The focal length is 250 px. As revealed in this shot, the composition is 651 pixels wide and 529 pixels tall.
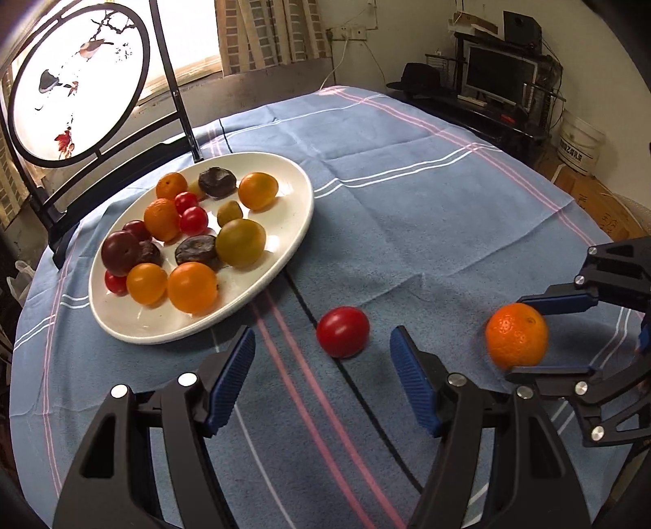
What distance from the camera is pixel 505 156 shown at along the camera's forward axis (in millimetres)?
285

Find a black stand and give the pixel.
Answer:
[144, 73]

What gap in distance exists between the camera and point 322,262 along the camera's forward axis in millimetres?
195

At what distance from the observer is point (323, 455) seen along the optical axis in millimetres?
111

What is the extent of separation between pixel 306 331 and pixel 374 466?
9.8cm

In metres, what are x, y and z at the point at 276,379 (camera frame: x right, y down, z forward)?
(-0.029, 0.071, 0.146)

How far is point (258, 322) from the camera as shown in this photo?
17.3 cm

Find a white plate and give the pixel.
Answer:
[284, 252]

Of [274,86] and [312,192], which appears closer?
[312,192]

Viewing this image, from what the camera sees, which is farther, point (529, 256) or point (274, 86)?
point (274, 86)

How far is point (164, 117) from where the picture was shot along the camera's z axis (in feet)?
0.986

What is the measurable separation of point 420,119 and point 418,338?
15.93 inches

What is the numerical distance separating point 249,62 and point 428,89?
800mm

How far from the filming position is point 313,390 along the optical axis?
5.47 inches

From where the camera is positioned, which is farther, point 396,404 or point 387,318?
point 387,318

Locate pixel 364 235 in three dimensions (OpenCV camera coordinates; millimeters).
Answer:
(37, -28, 214)

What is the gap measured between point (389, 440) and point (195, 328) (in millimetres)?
132

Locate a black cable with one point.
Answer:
[306,309]

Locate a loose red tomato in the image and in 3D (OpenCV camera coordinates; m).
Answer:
(343, 332), at (0.012, 0.036, 0.137)

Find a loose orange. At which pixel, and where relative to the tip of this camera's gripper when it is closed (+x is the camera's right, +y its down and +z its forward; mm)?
(517, 335), offset (105, 2, -30)

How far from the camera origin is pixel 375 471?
10.1 centimetres

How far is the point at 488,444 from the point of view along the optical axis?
0.095m
